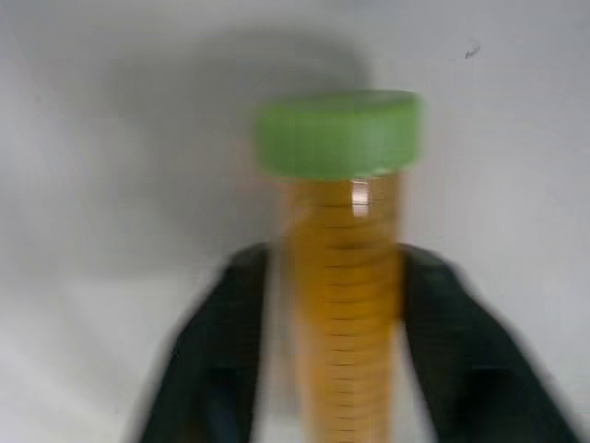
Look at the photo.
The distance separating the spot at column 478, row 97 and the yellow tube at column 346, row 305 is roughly 0.059 m.
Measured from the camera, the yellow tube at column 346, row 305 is 0.085 m away.
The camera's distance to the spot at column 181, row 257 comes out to 0.106 m.
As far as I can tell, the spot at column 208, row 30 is 0.083 m from the camera.
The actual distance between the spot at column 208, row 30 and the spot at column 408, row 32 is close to 0.046 m.
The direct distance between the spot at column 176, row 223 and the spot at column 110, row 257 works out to 0.026 m.
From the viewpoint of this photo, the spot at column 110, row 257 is 0.110 m away.
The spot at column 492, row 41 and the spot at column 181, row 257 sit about 0.096 m from each other.
